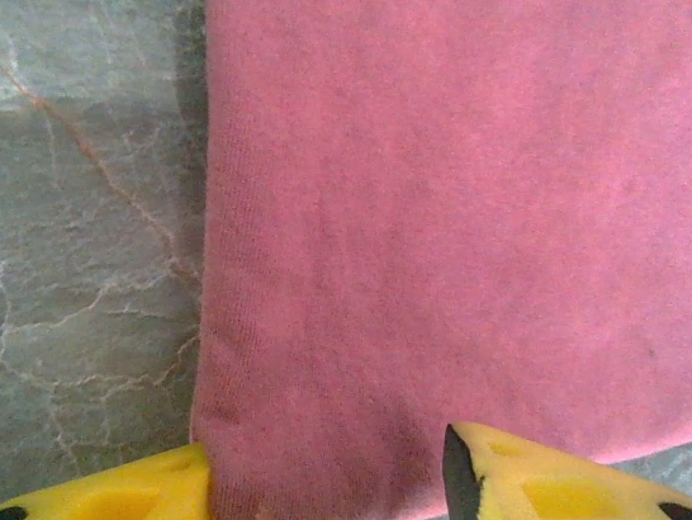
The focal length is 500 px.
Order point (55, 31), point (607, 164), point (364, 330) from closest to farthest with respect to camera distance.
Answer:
point (55, 31), point (364, 330), point (607, 164)

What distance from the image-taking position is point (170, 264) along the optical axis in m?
0.088

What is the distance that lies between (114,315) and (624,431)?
126mm

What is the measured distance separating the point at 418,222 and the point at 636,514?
60mm

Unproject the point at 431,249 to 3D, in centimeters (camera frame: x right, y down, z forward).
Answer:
(1.8, -0.2, 10.4)

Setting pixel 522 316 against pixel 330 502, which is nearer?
pixel 330 502

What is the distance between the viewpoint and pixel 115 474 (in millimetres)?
73

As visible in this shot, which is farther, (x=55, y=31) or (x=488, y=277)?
(x=488, y=277)

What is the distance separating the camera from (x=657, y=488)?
67 mm

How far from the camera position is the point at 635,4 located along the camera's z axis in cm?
11.8

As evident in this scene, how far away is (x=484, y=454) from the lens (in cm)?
7.8

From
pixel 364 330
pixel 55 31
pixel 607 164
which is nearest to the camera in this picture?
pixel 55 31

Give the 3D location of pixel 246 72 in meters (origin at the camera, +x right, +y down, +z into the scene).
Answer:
(-0.017, -0.031, 0.082)

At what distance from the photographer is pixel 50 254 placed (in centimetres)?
8.0

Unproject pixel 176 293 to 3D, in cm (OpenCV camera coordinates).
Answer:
(-3.1, 0.6, 9.0)

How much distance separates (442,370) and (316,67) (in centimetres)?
6.6

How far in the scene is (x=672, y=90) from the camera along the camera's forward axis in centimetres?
12.7

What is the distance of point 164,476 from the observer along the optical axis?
7.3 centimetres

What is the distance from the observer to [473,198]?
107 millimetres

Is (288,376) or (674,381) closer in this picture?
(288,376)

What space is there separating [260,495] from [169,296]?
0.039m

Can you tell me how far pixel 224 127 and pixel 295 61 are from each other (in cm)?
1.7

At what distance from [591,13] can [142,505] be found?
13.1cm
